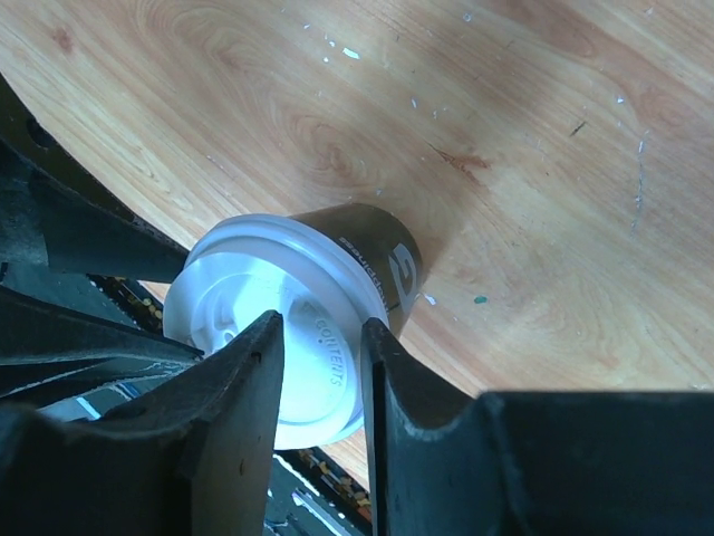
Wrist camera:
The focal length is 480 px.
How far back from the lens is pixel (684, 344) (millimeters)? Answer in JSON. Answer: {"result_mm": 206}
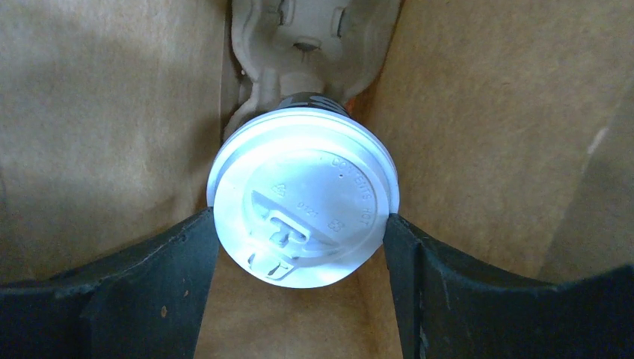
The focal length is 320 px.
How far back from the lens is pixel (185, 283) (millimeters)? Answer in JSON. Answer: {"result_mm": 108}
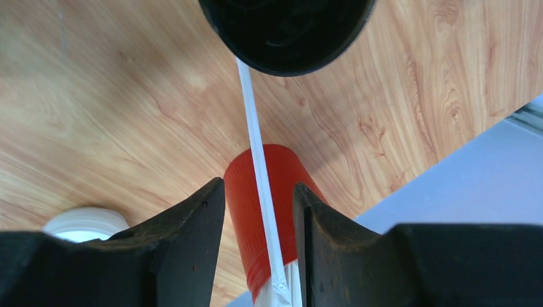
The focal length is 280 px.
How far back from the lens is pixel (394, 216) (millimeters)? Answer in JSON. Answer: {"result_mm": 502}
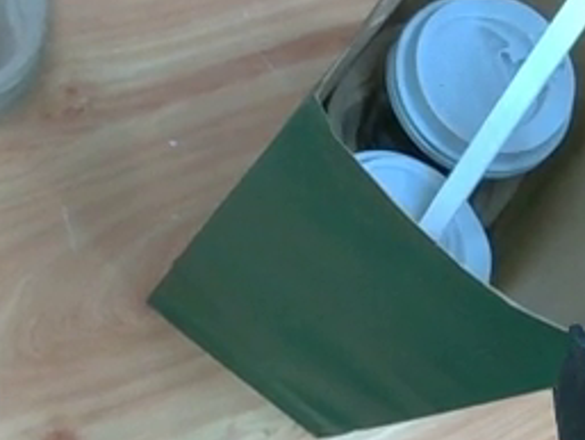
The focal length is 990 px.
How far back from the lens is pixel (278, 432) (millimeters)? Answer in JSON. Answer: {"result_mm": 490}
